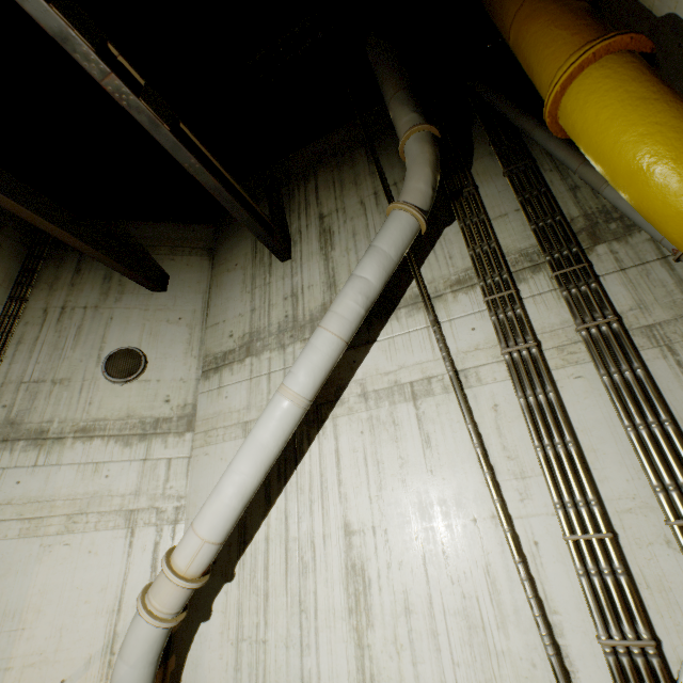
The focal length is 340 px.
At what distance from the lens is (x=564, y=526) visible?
11.8 feet

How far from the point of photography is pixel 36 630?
5008 millimetres

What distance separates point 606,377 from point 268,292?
5.86m

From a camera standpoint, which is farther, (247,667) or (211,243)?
(211,243)

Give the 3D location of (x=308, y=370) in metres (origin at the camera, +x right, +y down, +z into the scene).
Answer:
(-0.42, 0.38, 4.45)

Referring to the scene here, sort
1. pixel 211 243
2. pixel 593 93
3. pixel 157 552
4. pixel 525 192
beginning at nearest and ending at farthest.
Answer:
pixel 593 93, pixel 525 192, pixel 157 552, pixel 211 243

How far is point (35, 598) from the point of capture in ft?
17.0

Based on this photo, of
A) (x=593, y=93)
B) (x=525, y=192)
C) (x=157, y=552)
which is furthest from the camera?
(x=157, y=552)

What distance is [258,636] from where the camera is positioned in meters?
4.65

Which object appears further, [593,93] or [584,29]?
[584,29]

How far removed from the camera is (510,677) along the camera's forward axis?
11.3ft

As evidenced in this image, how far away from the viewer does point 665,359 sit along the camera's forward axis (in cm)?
388

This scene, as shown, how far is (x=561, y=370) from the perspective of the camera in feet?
14.0

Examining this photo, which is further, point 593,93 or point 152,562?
point 152,562

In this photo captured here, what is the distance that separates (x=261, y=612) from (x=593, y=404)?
512 centimetres

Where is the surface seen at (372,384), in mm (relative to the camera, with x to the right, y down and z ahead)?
(494, 678, 5355)

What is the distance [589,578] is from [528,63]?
576cm

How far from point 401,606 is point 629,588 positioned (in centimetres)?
232

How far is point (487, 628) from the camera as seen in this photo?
366 cm

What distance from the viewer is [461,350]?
4945mm

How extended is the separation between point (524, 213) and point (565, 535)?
4314mm

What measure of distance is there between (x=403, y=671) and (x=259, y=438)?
306 centimetres

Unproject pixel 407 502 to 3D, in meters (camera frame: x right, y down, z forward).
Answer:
(0.86, 2.11, 4.48)
